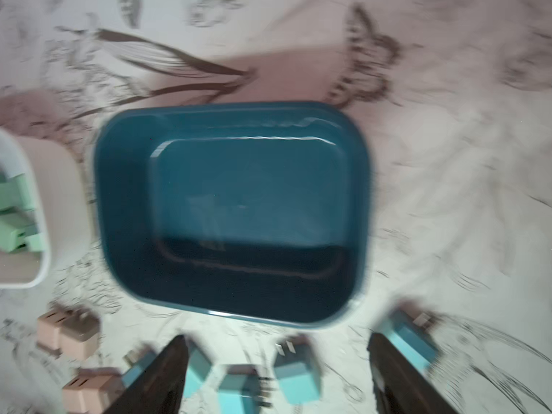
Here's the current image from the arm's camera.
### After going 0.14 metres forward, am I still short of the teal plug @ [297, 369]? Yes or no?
no

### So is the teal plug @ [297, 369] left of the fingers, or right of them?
right

